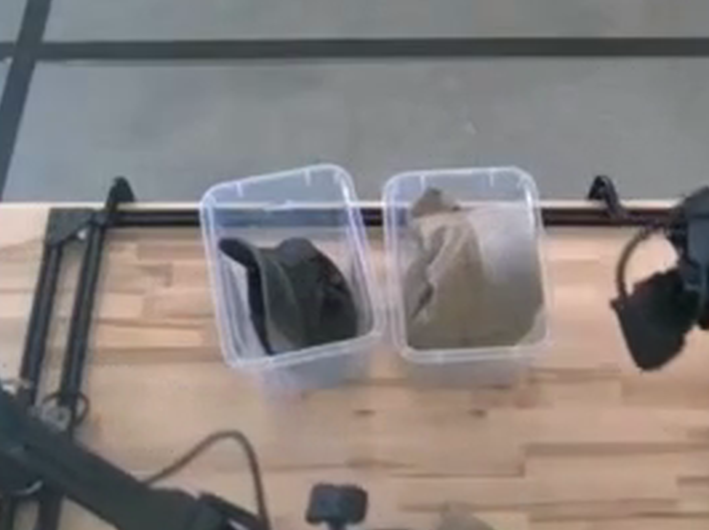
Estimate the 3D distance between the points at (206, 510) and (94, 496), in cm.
8.7
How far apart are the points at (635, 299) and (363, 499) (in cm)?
31.3
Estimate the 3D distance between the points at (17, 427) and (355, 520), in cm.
30.9
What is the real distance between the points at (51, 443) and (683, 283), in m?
0.530
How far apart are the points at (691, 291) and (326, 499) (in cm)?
38.3
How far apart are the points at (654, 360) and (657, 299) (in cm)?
5.0
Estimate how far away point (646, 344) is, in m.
0.684
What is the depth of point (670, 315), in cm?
69.0
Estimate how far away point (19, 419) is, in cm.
64.8
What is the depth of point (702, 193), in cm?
69.9
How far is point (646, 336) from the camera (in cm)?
68.1
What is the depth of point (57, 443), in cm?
65.7
